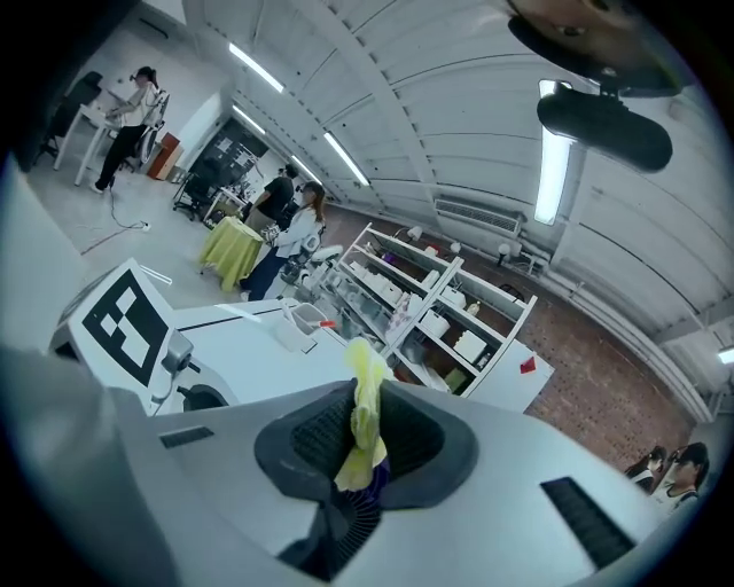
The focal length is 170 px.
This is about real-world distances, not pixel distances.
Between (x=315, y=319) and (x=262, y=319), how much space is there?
156 mm

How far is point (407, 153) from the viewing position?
1.89 meters

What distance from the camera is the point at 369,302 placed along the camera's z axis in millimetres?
2536

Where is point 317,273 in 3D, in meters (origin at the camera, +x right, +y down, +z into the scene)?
(-1.226, -0.502, 3.833)

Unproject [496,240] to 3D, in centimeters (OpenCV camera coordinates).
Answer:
(173.2, -76.4, 202.5)

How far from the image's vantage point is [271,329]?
418mm

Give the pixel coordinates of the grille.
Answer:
(349, 516)

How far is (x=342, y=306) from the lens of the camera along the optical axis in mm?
2910

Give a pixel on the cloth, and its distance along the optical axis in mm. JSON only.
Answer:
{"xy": [367, 431], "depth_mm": 92}

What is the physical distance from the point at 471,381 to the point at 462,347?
505mm

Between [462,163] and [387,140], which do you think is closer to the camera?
[462,163]

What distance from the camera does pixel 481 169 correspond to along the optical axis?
1.57 metres

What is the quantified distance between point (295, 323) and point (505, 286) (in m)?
2.12

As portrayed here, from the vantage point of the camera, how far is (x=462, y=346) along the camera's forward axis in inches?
66.00

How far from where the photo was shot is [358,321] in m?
2.61

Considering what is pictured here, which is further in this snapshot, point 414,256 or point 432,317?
point 414,256

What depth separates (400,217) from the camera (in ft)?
12.54

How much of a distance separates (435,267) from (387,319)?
1068 mm

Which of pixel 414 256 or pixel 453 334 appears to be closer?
pixel 453 334
